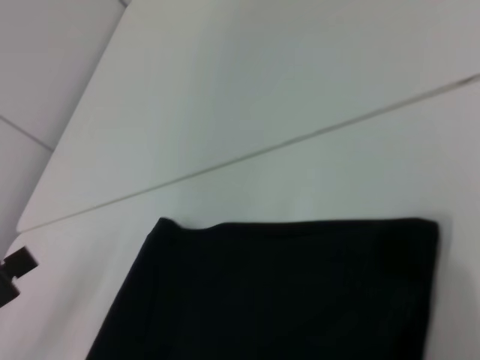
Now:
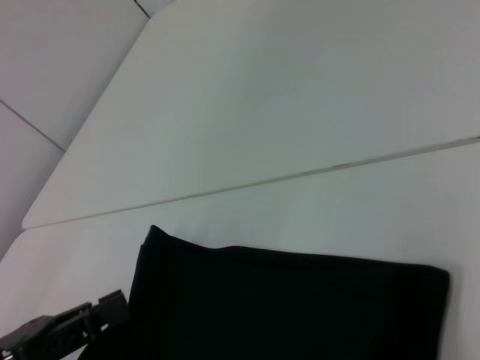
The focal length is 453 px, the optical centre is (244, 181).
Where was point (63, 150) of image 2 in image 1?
[51, 149]
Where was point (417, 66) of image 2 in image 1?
[393, 22]
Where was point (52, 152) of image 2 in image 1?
[40, 153]
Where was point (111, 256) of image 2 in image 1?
[106, 248]
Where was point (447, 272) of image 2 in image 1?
[435, 223]
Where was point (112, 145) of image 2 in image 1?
[98, 139]
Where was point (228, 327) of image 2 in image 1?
[225, 303]
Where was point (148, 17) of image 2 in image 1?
[125, 6]
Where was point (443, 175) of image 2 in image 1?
[426, 127]
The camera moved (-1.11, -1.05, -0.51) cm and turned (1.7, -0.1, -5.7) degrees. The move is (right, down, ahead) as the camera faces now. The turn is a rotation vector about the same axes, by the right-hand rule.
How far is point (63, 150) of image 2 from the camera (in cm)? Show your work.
In image 1: (51, 149)
Lens distortion: small
With the camera's turn undone = (51, 149) rotated by (-1.7, 0.1, 5.7) degrees = (56, 144)
Shift in x = 56 - 63 = -7 px, too small to triangulate
Estimated depth ≈ 88.5 cm
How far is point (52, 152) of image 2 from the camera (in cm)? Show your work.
In image 1: (40, 153)
Lens distortion: small
With the camera's turn undone = (40, 153) rotated by (-1.7, 0.1, 5.7) degrees = (44, 146)
Shift in x = 44 - 52 = -8 px, too small to triangulate
Estimated depth ≈ 86.5 cm
